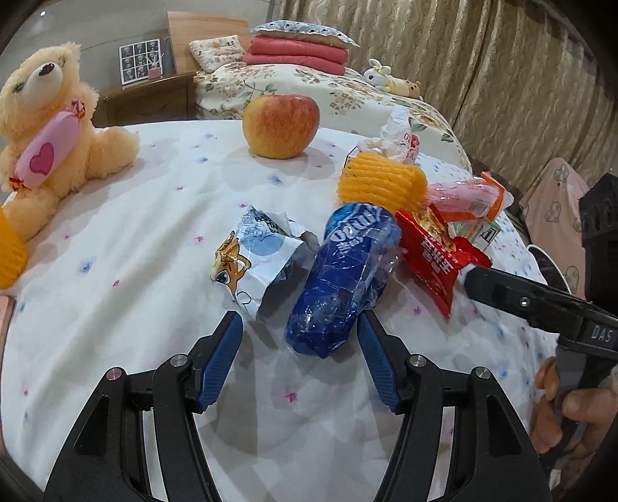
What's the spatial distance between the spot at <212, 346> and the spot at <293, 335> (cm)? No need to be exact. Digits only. 4
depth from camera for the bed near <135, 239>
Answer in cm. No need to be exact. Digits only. 15
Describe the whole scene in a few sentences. A gripper with two black and blue jaws reaches over a table covered in a white cloth with small colored spots, where crumpled wrappers, an apple and something in yellow foam netting lie. A teddy bear sits on the left, and a hand holds a black handle on the right. Behind the table are a bed with a floral cover, folded red bedding and a patterned curtain.
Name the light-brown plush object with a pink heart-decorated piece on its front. It is a teddy bear.
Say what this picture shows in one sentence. A black and blue gripper is held over a cloth-covered table with crumpled packaging and an apple on it, in a room with a bed.
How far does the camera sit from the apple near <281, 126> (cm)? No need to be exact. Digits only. 22
